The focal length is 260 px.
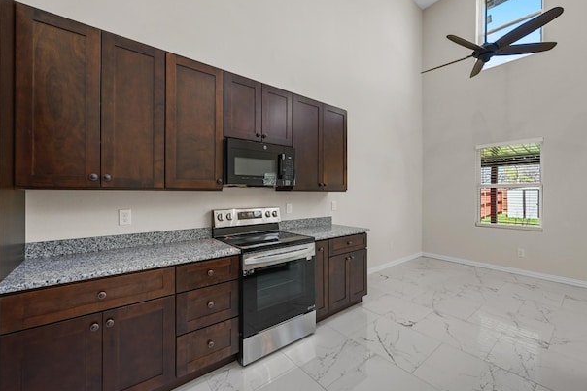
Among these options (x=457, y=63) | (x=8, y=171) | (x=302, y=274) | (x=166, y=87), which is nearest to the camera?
(x=8, y=171)

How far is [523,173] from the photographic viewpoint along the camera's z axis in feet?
14.3

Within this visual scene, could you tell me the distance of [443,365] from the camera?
2.09 meters

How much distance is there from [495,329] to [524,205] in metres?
2.76

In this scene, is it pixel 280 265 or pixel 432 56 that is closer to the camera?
pixel 280 265

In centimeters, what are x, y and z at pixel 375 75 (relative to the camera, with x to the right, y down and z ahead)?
(140, -205, 447)

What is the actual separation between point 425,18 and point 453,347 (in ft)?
20.0

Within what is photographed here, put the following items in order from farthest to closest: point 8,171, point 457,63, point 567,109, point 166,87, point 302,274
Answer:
1. point 457,63
2. point 567,109
3. point 302,274
4. point 166,87
5. point 8,171

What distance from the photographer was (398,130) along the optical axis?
4957mm

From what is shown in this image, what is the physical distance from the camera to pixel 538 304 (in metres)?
3.19

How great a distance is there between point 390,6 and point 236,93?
13.4 feet

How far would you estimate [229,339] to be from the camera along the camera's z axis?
6.56 ft

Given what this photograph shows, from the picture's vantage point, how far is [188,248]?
205 cm

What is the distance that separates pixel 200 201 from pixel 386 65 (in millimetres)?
4104

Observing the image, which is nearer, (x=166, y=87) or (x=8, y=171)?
(x=8, y=171)

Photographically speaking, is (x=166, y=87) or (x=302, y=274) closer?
(x=166, y=87)

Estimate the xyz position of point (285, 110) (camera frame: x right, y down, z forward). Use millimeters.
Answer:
(-87, -884, 2719)

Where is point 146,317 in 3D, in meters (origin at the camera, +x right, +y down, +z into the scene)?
(-0.91, 0.76, 1.63)

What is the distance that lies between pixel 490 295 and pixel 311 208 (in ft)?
8.64

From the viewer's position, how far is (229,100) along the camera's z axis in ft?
7.54

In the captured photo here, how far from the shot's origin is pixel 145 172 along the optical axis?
1889 millimetres

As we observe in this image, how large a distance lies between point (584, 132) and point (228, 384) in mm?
5468

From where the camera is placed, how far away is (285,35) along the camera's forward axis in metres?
3.22
